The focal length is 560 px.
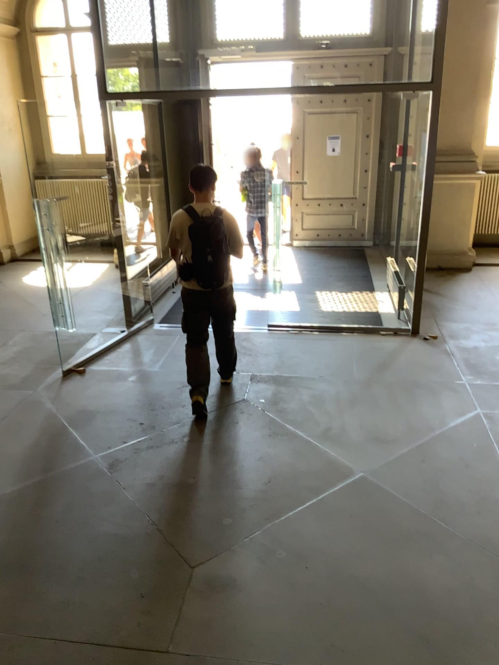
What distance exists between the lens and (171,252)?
403cm

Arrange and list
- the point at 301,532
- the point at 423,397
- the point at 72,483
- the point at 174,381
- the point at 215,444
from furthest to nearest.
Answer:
the point at 174,381 → the point at 423,397 → the point at 215,444 → the point at 72,483 → the point at 301,532

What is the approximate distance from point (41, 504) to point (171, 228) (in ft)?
6.61

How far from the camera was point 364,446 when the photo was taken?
373 centimetres

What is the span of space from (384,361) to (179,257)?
211 cm

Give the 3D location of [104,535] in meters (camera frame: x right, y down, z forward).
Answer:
(-0.78, 1.13, 2.99)

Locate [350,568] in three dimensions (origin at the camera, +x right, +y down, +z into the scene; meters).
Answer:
(0.51, 1.20, 2.74)

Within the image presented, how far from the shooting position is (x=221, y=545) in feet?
9.52

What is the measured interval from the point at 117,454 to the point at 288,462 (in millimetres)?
1141

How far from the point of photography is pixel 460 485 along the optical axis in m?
3.31

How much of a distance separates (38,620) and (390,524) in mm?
1806

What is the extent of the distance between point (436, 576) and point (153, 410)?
7.64 ft

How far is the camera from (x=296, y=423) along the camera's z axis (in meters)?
4.03

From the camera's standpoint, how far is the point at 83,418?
13.5 ft

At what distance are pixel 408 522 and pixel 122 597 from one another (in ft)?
5.05

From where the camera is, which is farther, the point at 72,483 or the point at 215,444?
the point at 215,444

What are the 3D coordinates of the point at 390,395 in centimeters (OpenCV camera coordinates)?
(111, 55, 438)

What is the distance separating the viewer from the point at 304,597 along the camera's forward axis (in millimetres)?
2588

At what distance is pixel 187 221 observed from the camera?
12.7 ft

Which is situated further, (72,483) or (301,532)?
(72,483)

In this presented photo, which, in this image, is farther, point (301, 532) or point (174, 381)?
point (174, 381)

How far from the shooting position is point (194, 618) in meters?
2.49

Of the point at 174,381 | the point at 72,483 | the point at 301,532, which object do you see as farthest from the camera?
the point at 174,381
